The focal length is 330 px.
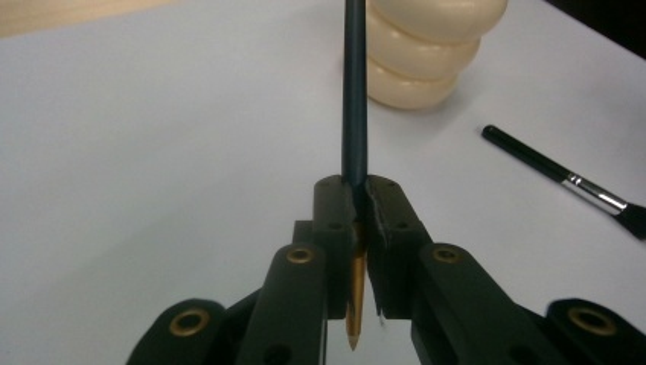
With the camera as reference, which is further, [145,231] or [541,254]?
[541,254]

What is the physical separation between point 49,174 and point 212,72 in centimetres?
13.1

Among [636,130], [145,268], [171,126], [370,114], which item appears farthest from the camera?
[636,130]

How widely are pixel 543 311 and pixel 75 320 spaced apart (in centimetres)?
26.4

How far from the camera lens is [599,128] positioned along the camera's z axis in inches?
12.60

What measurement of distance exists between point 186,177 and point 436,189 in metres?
0.17

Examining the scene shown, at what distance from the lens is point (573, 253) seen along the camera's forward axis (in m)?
0.23

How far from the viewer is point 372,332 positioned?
181 millimetres

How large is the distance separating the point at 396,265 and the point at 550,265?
20.9cm

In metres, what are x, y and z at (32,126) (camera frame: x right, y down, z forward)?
(-0.183, -0.035, 0.207)

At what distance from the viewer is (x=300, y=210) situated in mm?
213

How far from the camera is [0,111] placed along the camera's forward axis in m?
0.21

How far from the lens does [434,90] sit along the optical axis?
0.26m

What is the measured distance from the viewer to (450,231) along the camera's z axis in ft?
0.74

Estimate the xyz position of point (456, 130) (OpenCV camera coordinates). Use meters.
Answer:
(0.113, -0.045, 0.280)

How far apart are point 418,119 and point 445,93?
31 mm

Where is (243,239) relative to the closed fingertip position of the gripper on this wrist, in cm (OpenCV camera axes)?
(-5.7, 2.6, 8.2)

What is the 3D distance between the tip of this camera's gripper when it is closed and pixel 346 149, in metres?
0.03

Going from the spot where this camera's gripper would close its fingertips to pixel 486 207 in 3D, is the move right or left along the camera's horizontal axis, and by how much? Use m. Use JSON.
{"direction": "right", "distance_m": 0.111}

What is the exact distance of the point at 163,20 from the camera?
0.28m

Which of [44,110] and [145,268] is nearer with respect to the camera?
[145,268]

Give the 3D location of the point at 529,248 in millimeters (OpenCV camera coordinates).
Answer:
(145, 46, 230)

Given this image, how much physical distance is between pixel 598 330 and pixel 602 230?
0.848 feet

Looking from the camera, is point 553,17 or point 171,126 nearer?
point 171,126

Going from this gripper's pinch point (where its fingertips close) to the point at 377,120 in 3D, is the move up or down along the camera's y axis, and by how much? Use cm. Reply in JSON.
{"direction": "up", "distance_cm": 5.8}

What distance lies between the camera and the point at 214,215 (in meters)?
0.20

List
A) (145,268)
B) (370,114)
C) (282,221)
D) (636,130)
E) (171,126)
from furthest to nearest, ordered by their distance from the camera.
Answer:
(636,130)
(370,114)
(171,126)
(282,221)
(145,268)
